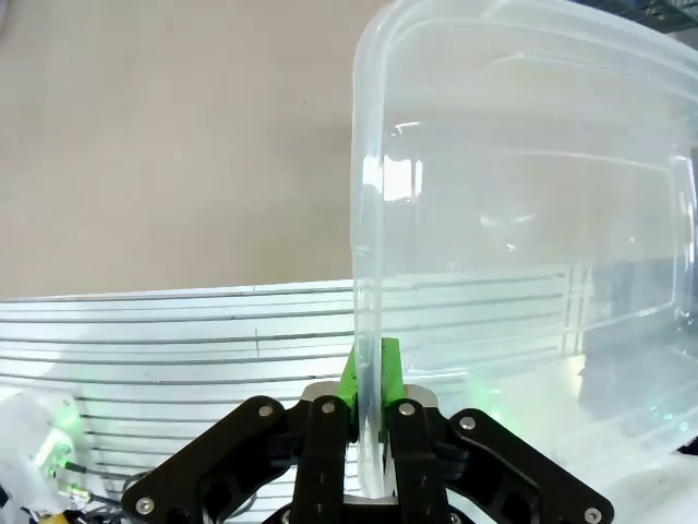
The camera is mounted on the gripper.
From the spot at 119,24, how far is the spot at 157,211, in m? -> 0.186m
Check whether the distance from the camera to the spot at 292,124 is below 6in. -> no
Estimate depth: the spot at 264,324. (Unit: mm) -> 502mm
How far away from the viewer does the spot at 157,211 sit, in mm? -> 315mm
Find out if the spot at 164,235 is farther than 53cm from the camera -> no
